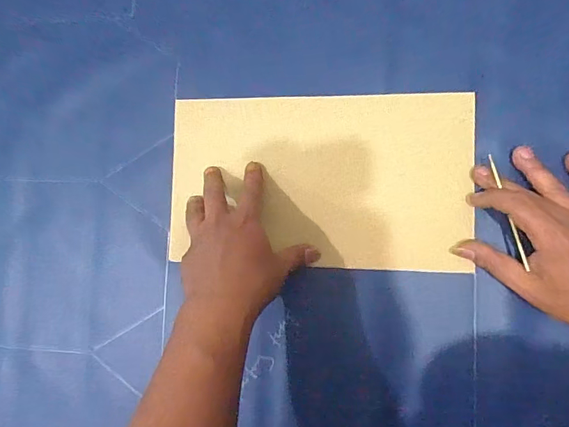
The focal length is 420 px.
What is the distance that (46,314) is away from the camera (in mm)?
454

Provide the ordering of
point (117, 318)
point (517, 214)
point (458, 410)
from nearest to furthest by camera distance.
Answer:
point (517, 214), point (458, 410), point (117, 318)

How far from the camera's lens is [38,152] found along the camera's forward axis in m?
0.460

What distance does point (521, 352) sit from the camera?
37.8cm

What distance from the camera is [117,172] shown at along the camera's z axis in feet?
1.474

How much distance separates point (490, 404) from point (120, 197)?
412 mm

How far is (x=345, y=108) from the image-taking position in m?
0.414

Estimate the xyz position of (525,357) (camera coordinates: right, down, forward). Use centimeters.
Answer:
(21.8, 13.0, 37.7)

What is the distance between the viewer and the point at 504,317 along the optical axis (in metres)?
0.379

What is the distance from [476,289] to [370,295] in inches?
3.81

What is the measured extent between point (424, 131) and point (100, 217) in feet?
1.128

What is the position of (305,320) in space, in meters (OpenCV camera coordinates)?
(0.020, 0.105, 0.409)

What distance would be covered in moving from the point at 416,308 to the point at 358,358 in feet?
0.239

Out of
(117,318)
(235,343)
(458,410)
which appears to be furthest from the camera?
(117,318)

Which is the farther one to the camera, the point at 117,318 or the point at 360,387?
the point at 117,318

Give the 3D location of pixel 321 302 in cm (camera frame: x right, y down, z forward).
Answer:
(3.6, 8.6, 40.7)

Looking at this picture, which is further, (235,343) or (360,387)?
(360,387)

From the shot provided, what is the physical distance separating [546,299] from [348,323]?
0.550ft

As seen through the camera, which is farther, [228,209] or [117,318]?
[117,318]

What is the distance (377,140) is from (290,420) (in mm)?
286

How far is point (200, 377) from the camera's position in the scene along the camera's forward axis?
0.254 m

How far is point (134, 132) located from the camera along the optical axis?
1.480 feet

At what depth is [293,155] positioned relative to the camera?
1.386 ft
